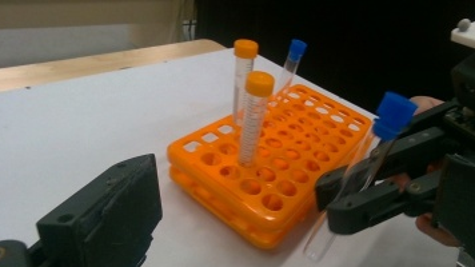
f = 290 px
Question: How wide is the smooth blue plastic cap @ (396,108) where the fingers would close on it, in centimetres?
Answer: Best guess: 1.4 centimetres.

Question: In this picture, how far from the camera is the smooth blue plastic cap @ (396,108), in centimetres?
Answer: It's about 13.0 centimetres away.

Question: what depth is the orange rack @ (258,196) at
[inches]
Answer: 9.1 inches from the camera.

